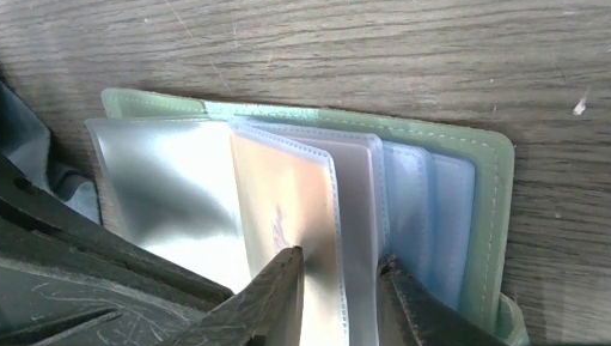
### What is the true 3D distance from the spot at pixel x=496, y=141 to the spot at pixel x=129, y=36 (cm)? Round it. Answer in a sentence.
The actual distance between the spot at pixel x=496, y=141 and the spot at pixel x=129, y=36 is close to 14 cm.

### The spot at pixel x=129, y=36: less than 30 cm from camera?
Yes.

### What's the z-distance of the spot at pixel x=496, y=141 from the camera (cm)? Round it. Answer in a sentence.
From the lens, the spot at pixel x=496, y=141 is about 12 cm away.

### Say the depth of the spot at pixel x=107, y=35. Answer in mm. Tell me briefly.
The depth of the spot at pixel x=107, y=35 is 208 mm.

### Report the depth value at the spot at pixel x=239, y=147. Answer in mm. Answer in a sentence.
Measured from the camera, the spot at pixel x=239, y=147 is 167 mm away.

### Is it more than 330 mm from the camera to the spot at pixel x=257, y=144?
No.

